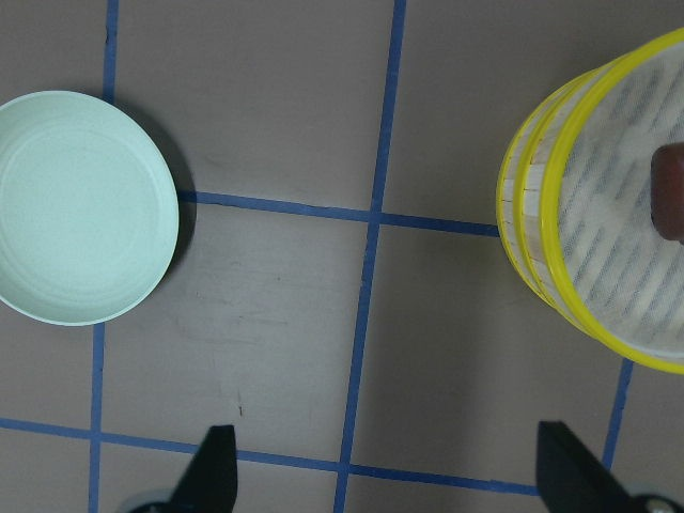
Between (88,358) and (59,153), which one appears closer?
(59,153)

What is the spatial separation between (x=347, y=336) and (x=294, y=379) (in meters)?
0.066

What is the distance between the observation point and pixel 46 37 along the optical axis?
42.7cm

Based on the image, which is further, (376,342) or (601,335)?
(376,342)

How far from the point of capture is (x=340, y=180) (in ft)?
1.417

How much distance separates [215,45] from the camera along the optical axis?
42.1 centimetres

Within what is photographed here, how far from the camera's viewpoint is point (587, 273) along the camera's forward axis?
0.346 metres

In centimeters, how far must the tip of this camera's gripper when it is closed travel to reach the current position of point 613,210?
26.5

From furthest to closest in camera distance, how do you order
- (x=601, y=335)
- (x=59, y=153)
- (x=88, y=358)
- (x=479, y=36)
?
1. (x=88, y=358)
2. (x=59, y=153)
3. (x=479, y=36)
4. (x=601, y=335)

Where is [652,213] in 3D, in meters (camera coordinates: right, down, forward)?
(0.209, -0.029, 0.338)

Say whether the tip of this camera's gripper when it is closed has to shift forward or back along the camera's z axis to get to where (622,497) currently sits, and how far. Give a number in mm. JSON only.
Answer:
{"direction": "back", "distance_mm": 50}

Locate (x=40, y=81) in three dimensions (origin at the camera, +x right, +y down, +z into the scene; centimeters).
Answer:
(-26.9, -15.3, 43.2)

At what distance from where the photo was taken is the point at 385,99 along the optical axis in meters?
0.420

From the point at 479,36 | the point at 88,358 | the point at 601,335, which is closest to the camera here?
the point at 601,335

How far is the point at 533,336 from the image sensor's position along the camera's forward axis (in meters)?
0.443

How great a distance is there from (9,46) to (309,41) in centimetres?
26.4

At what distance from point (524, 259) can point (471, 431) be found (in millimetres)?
180

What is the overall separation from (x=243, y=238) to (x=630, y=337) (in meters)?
0.315

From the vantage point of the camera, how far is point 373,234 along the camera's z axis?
0.437m

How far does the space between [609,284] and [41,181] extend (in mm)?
475

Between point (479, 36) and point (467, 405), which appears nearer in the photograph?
point (479, 36)

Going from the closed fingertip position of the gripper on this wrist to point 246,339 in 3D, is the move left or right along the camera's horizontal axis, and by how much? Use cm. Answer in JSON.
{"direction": "left", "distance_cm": 10.4}

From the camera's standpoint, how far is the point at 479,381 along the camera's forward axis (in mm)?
451

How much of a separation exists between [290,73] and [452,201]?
0.582 ft

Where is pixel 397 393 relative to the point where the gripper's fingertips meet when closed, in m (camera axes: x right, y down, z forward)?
(0.035, 0.069, 0.296)

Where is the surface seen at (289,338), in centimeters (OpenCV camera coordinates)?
(-5.3, 7.6, 45.4)

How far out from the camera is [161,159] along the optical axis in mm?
414
